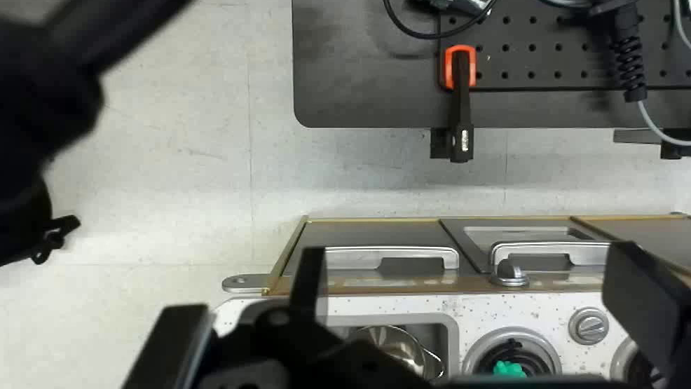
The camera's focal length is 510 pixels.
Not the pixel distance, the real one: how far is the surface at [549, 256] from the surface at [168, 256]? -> roughly 0.91 meters
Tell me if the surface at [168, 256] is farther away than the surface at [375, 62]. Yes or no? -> yes
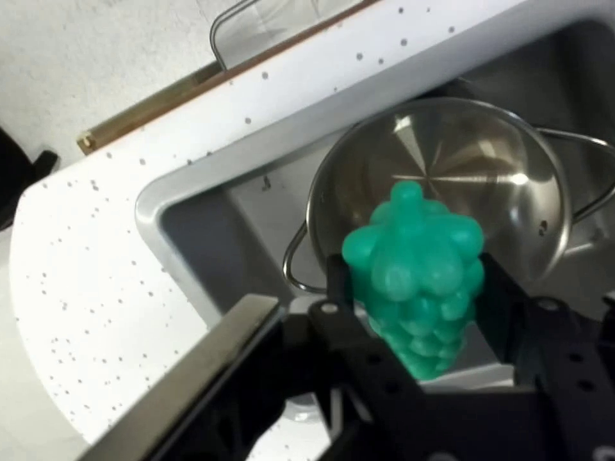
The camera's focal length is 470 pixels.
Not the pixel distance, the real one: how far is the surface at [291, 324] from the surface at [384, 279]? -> roughly 0.03 meters
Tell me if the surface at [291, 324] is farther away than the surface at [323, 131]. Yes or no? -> no
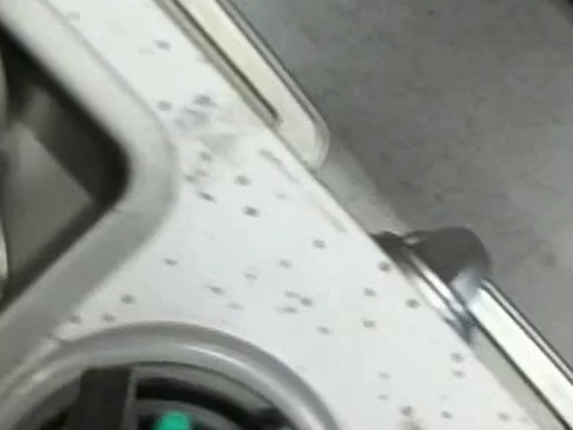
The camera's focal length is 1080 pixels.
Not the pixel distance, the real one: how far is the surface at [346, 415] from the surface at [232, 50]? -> roughly 0.20 meters
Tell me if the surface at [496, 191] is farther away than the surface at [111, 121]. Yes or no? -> yes
